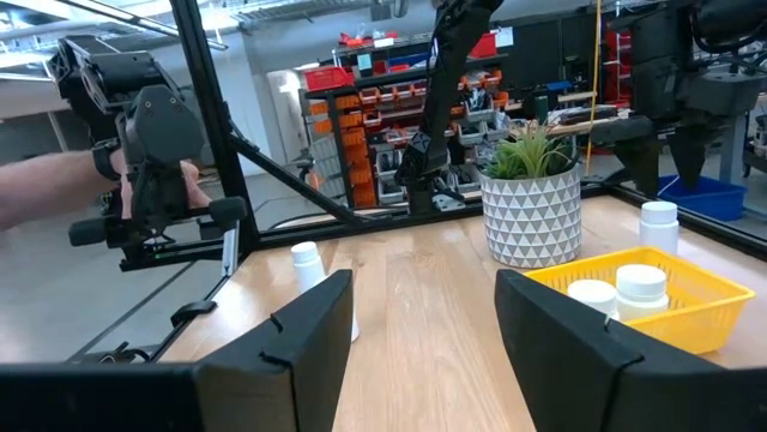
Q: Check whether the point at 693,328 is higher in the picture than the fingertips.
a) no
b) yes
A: a)
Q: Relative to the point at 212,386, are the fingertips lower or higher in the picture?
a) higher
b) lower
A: a)
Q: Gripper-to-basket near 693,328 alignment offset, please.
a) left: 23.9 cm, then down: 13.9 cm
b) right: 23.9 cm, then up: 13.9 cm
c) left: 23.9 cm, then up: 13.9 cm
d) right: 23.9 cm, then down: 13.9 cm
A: d)
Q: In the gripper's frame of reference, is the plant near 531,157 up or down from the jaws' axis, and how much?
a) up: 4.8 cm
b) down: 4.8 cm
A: b)
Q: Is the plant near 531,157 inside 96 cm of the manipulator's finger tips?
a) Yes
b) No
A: a)
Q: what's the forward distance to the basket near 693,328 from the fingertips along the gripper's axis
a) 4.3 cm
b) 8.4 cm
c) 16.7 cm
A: c)
